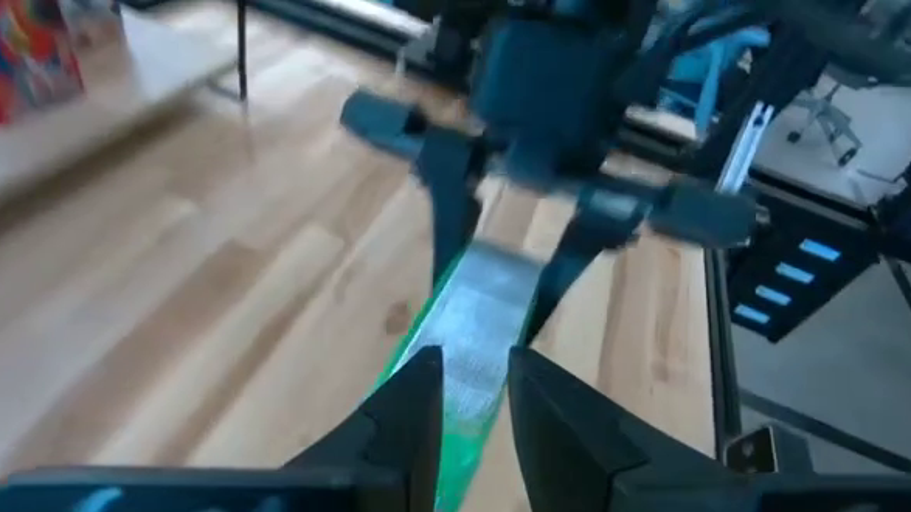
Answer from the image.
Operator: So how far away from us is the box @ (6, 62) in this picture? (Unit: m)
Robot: 0.347 m
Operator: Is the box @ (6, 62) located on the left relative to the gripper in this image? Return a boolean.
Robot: true
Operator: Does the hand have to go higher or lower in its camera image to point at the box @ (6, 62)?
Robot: up
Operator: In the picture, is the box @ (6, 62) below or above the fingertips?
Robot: above
